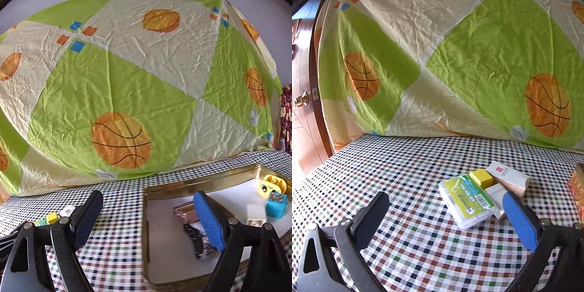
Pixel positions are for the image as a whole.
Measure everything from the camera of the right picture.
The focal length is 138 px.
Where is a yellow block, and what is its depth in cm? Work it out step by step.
Location: (481, 178)
Endpoints: (475, 170), (490, 186)
Size in pixels = sqrt((490 - 475)^2 + (186 - 170)^2) = 22 px
Actual size: about 3.4 cm
Depth = focal length * actual size / size in pixels = 138 * 3.4 / 22 = 21.3 cm
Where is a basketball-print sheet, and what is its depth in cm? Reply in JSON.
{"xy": [472, 78], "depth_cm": 26.7}
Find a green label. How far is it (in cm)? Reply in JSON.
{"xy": [467, 199], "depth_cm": 16.8}
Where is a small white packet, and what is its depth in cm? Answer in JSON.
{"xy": [496, 198], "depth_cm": 17.3}
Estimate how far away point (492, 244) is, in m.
0.134
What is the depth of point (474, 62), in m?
0.243
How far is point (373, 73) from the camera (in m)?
0.292
